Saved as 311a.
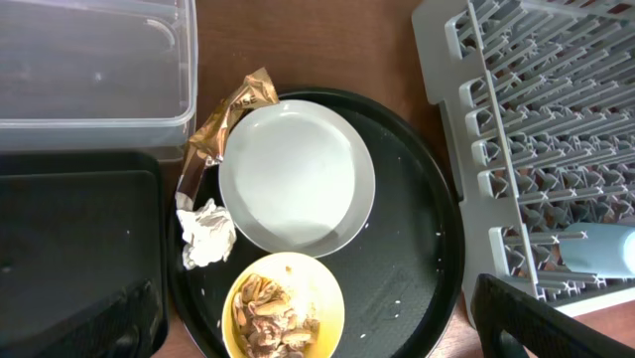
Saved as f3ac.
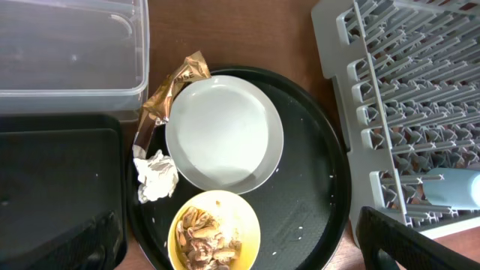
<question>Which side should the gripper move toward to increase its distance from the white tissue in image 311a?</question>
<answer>Right</answer>
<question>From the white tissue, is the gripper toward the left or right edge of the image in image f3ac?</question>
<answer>Right</answer>
